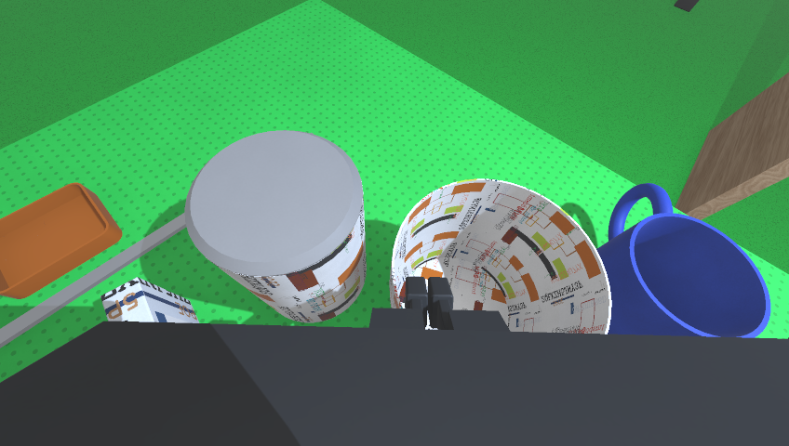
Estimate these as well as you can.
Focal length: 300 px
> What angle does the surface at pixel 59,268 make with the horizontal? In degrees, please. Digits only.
90
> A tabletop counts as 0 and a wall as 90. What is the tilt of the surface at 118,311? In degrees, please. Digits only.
0
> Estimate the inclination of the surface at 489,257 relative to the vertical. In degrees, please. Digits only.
10
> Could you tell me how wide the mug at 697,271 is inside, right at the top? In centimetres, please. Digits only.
6.8
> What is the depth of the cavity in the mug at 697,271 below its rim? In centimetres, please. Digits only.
6.8
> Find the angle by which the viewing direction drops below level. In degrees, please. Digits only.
62
